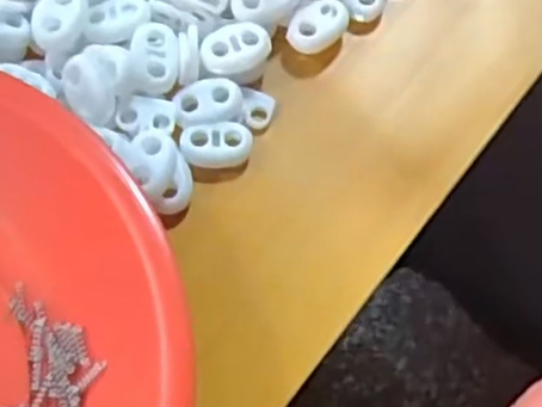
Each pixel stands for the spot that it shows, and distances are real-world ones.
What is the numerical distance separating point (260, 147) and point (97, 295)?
0.228ft

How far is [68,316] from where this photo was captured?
22.1cm

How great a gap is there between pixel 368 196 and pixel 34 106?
102mm

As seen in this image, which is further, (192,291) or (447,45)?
(447,45)

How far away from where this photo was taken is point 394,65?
0.873 feet

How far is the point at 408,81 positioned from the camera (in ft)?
0.864

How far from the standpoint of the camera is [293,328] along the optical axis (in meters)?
0.233

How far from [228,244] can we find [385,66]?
81 mm

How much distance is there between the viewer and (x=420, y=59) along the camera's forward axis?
267 mm

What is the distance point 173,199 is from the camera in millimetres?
237

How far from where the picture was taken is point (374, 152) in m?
0.253

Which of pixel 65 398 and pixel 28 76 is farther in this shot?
pixel 28 76

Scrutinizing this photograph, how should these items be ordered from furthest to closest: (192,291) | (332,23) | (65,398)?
(332,23)
(192,291)
(65,398)

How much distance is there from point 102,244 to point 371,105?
0.098 meters

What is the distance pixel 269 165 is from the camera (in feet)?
0.817

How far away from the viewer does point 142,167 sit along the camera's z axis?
0.232 meters

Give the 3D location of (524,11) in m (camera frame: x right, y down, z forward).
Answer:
(0.087, -0.066, 0.275)

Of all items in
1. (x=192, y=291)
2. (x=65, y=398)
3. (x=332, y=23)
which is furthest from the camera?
(x=332, y=23)

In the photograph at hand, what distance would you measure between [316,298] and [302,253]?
0.047ft

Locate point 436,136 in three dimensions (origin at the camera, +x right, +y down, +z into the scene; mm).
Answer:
(53, -21, 255)

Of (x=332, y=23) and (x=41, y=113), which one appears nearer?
(x=41, y=113)

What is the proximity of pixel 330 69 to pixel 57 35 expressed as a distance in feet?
0.285

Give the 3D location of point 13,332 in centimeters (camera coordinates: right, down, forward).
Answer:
(-7.3, 3.6, 22.5)
